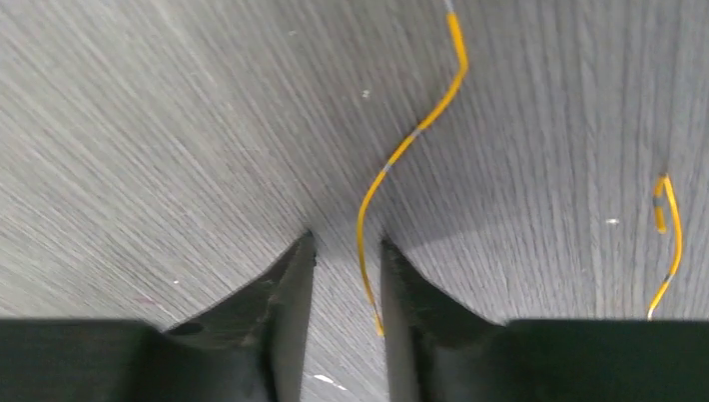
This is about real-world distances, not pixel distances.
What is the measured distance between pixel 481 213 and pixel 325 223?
52mm

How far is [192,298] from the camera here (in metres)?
0.18

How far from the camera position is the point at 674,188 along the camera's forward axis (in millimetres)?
131

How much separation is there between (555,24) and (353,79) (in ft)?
0.16

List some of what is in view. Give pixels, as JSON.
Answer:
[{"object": "yellow cable", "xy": [397, 153]}]

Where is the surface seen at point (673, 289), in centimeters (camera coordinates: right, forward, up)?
(12.6, 17.0, -3.5)

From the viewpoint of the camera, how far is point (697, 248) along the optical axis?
0.15 metres

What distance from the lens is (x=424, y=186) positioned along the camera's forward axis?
0.434ft

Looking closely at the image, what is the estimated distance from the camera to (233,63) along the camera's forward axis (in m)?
0.10

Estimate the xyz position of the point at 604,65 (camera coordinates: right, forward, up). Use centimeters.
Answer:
(6.0, 10.2, 3.2)

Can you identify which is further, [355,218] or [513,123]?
[355,218]

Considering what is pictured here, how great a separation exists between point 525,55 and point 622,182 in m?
0.06

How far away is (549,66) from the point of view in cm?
10.3

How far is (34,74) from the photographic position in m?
0.11

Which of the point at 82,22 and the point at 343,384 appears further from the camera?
the point at 343,384

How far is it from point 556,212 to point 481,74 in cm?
6.0

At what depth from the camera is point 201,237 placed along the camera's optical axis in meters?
0.15

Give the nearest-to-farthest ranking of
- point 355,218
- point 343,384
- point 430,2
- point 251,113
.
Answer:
1. point 430,2
2. point 251,113
3. point 355,218
4. point 343,384
